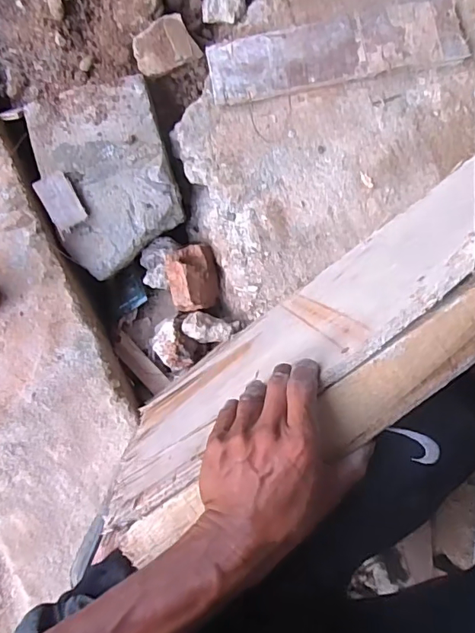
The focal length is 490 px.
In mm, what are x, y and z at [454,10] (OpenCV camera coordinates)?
(332, -468, 743)

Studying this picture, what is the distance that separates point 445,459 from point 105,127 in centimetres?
64.4

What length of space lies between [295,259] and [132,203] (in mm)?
268

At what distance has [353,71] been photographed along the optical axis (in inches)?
28.64

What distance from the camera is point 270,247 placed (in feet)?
2.433

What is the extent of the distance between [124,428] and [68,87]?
1.759 ft

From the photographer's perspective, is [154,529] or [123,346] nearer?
[154,529]

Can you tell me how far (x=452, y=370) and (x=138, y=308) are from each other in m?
0.507

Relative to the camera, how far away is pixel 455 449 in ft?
1.411

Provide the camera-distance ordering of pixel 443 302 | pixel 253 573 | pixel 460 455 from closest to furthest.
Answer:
1. pixel 253 573
2. pixel 443 302
3. pixel 460 455

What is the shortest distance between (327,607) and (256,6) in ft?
2.739

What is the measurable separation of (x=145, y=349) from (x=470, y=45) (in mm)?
683

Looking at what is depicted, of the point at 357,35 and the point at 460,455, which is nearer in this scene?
the point at 460,455

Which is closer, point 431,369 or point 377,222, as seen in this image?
point 431,369

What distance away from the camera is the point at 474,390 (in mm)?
444

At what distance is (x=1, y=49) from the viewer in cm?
76.9

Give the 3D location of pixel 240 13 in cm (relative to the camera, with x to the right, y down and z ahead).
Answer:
(0.5, -49.8, 78.0)

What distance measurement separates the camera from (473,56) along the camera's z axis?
2.441ft

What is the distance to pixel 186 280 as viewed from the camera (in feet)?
2.431

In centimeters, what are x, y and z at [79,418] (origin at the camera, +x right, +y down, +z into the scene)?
(-22.6, 14.5, 68.8)

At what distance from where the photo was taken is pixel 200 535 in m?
0.364

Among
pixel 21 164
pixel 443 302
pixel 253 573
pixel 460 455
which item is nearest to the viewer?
pixel 253 573

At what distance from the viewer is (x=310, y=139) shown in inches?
29.29
